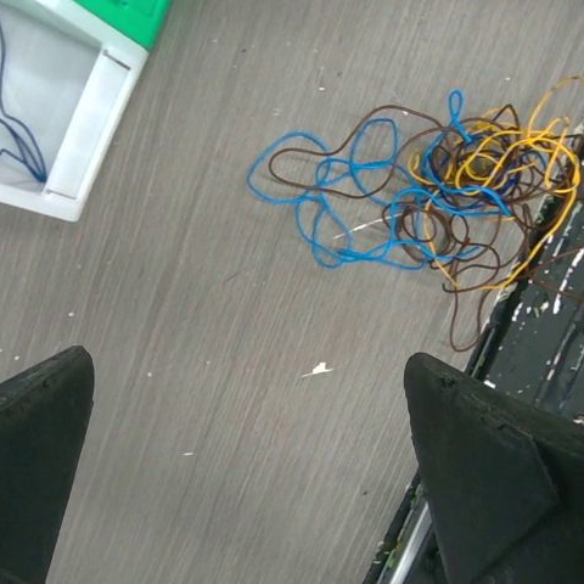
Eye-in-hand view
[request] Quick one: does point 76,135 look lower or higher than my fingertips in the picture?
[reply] Higher.
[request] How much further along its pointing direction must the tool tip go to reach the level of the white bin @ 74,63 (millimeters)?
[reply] 268 mm.
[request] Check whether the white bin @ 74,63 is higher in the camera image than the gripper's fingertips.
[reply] Yes.
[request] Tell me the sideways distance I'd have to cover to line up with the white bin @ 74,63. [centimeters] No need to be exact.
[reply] Left 12 cm.
